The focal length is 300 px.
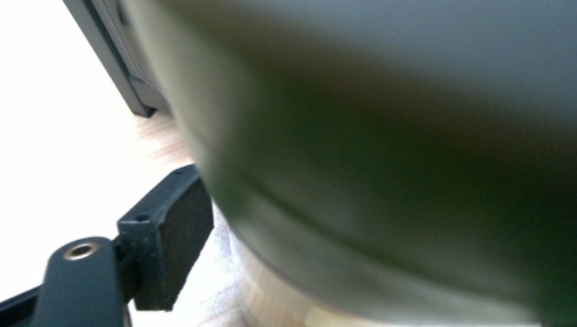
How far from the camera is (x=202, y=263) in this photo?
0.164m

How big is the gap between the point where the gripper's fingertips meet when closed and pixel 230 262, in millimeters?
82

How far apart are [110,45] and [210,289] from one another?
0.154 m

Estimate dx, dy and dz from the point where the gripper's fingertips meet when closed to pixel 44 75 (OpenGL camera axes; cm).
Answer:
(-20.4, 7.7, -11.9)

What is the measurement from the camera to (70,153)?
19.5cm

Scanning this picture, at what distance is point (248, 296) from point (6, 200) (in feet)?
0.505

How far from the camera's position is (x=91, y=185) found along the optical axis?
18.3cm

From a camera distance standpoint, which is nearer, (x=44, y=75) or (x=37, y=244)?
(x=37, y=244)

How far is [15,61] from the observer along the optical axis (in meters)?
0.239

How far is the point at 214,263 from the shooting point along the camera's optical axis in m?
0.164

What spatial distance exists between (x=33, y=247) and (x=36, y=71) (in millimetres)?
154

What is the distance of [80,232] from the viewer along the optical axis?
6.56 inches

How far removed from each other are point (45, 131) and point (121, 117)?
4.9cm

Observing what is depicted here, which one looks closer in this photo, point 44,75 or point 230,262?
point 230,262

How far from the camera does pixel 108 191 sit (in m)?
0.182

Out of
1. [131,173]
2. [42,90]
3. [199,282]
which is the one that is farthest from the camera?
[42,90]

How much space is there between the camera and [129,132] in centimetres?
20.9

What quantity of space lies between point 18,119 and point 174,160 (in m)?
0.118

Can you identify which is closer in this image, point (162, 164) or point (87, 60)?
point (162, 164)

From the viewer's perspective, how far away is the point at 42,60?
24.2 centimetres

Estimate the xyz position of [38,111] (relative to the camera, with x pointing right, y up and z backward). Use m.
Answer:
(-0.182, 0.038, -0.213)

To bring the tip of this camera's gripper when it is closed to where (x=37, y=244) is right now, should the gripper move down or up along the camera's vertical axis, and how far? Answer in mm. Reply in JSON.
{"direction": "down", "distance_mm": 37}

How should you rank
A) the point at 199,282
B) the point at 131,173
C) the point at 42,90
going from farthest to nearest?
1. the point at 42,90
2. the point at 131,173
3. the point at 199,282

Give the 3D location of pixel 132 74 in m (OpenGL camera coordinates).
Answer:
(-0.104, 0.060, -0.196)

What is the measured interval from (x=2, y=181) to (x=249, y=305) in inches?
6.67

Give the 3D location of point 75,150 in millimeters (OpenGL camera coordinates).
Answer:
(-143, 9, -196)
